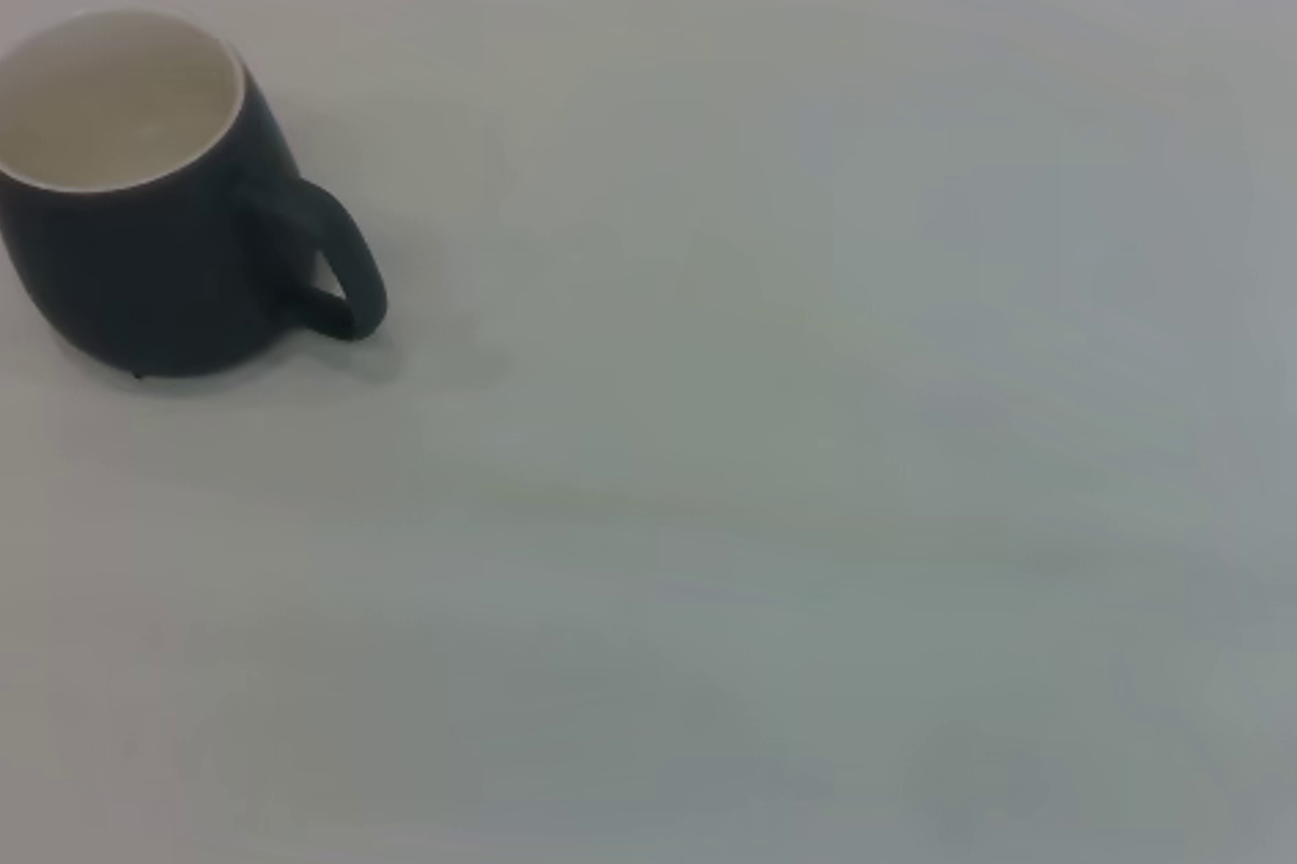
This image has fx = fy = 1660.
In this image, the depth of the cup is roughly 50.2 centimetres.
Side to side, the width of the cup is about 9.7 centimetres.
